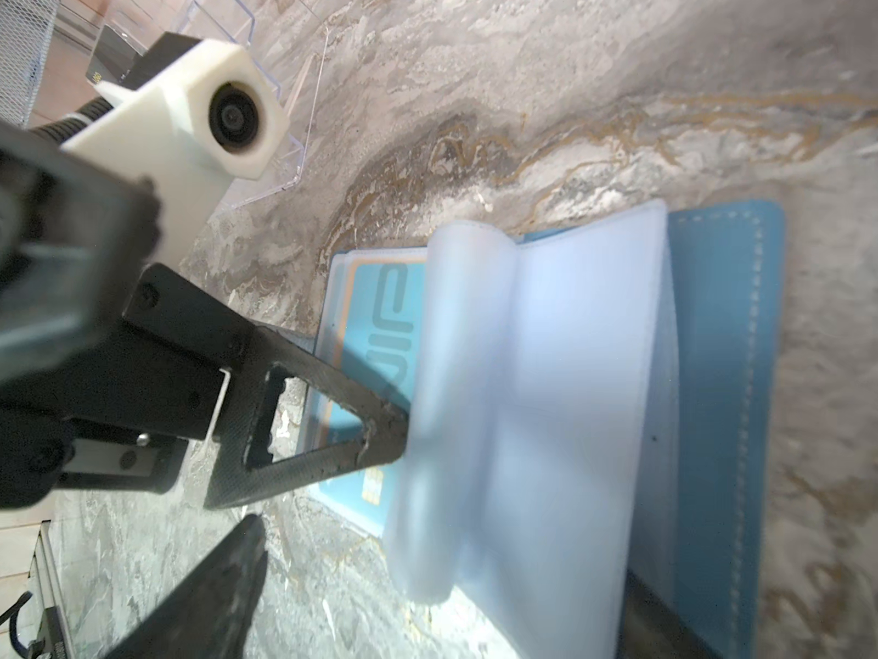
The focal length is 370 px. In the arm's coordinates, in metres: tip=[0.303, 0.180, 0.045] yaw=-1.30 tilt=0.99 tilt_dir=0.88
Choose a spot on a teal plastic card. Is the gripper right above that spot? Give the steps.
Teal plastic card: pixel (362, 319)
Where the gripper would land: (472, 513)
Error right in the image ≈ -0.033 m
Error up in the image ≈ 0.064 m
Image right, in the arm's axes = (cos(yaw), sin(yaw)) = (cos(-1.30), sin(-1.30)) = (0.267, -0.964)
Image up, in the arm's axes = (-sin(yaw), cos(yaw)) = (0.964, 0.267)
Move = error right · image right + error up · image up = -0.033 · (0.267, -0.964) + 0.064 · (0.964, 0.267) = (0.053, 0.049) m
New position = tip + move = (0.303, 0.180) + (0.053, 0.049) = (0.356, 0.229) m
Distance to move = √(0.053² + 0.049²) = 0.072 m
Lined up (within 0.02 m)? 0.072 ≥ 0.02, so no
